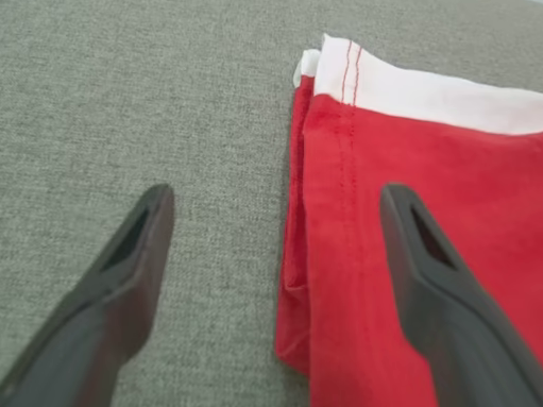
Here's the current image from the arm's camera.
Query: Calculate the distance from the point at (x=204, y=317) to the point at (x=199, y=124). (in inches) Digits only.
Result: 3.0
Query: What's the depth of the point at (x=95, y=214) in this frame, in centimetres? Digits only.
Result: 15.3
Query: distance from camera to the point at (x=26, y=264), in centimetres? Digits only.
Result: 13.9
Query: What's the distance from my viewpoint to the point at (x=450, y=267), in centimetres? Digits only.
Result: 8.7
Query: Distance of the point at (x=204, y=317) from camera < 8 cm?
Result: Nope
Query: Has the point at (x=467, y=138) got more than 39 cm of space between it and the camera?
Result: Nope
